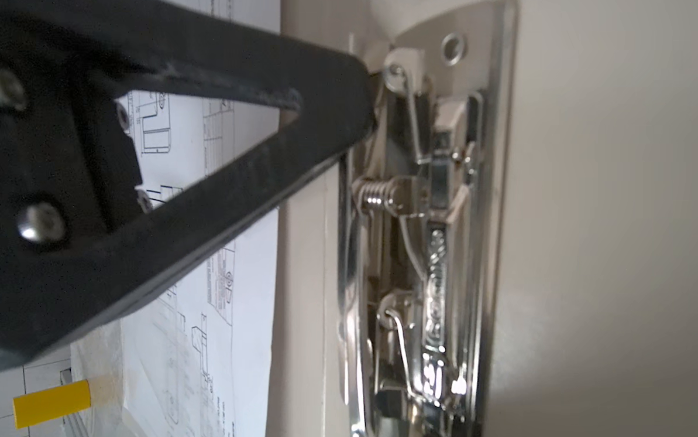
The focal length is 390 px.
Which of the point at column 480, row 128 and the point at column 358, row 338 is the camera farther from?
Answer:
The point at column 358, row 338.
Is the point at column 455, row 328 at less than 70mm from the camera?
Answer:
No.
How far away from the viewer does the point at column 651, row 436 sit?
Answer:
~60mm.
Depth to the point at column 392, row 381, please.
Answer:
~97mm.
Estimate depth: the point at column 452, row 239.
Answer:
~85mm.
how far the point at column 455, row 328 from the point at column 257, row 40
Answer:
~73mm.
